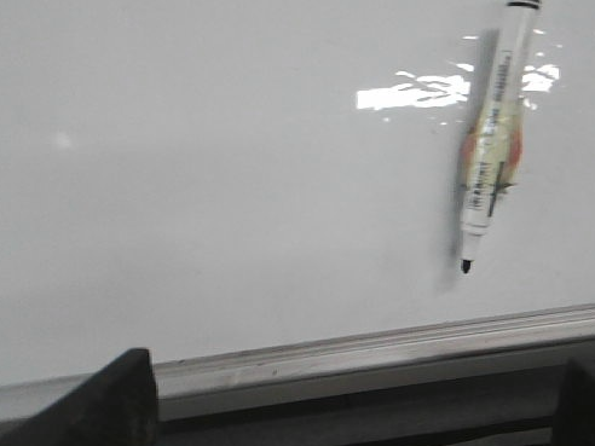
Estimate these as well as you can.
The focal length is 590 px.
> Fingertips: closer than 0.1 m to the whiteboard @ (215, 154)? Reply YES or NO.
NO
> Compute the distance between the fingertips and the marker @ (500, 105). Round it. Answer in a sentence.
The distance from the fingertips to the marker @ (500, 105) is 0.20 m.
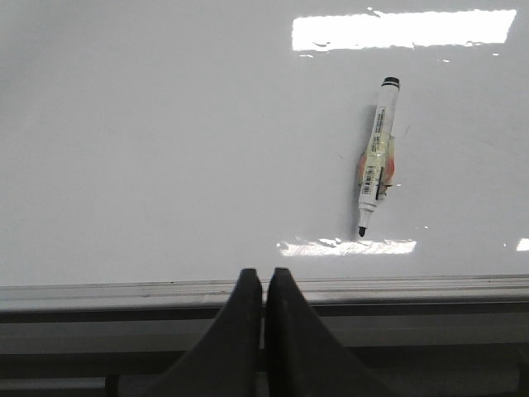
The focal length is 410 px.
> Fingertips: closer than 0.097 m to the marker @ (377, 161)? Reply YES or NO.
NO
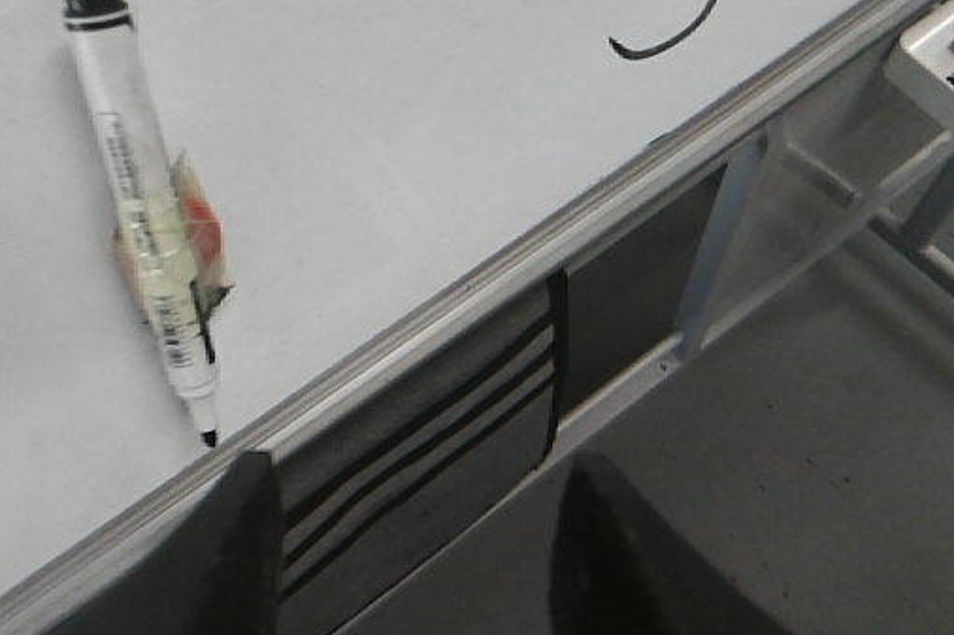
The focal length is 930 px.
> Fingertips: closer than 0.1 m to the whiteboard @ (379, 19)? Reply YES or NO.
NO
